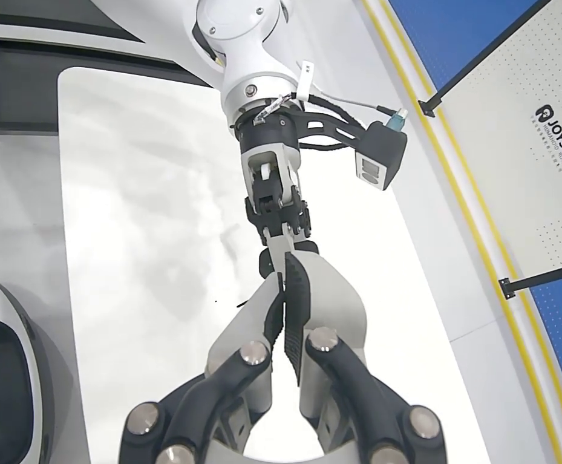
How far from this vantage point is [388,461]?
52 millimetres

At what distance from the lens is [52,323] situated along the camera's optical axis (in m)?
0.706

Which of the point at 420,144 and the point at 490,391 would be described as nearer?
the point at 490,391

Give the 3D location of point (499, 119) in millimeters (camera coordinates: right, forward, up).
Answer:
(1141, 1461, 595)

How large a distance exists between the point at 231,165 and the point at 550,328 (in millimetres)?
1699

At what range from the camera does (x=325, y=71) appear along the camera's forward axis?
5.196 ft

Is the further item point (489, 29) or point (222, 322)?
point (489, 29)

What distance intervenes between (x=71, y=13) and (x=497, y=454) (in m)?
2.029

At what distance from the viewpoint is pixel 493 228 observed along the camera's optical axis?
1513 millimetres

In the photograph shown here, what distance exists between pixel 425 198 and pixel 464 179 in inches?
14.53

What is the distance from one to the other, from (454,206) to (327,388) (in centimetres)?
177.2

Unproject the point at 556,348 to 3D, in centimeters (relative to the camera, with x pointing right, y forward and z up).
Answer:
(132.6, 125.9, -55.7)

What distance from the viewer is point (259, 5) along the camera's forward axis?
261mm

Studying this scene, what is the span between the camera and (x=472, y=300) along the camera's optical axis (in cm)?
133.0

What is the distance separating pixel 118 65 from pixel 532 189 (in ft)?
6.076

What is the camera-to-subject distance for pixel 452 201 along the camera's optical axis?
1579 millimetres

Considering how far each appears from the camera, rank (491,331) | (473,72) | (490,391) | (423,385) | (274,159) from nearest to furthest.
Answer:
1. (274,159)
2. (423,385)
3. (490,391)
4. (491,331)
5. (473,72)

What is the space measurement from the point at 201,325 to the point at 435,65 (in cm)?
207.5

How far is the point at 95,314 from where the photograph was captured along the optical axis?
12.57 inches

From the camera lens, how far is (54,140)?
0.893m

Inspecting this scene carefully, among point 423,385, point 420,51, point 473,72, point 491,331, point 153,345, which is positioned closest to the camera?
point 153,345

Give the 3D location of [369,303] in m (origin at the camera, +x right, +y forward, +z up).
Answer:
(0.146, 0.480, -0.119)

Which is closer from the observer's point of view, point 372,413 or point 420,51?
point 372,413
